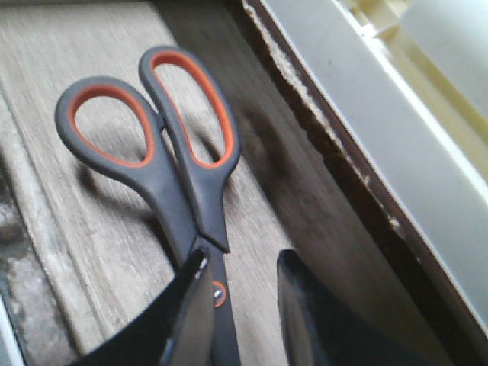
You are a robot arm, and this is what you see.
The left-right offset of the scissors at pixel x=181, y=194 with respect to the end effector is 0.028 m left.
The axial distance from the jaws to the scissors at pixel x=181, y=194 is 0.052 m.
Aligning the fingers with the scissors at pixel x=181, y=194, as seen in the wrist camera, takes a vertical move of 0.006 m up.
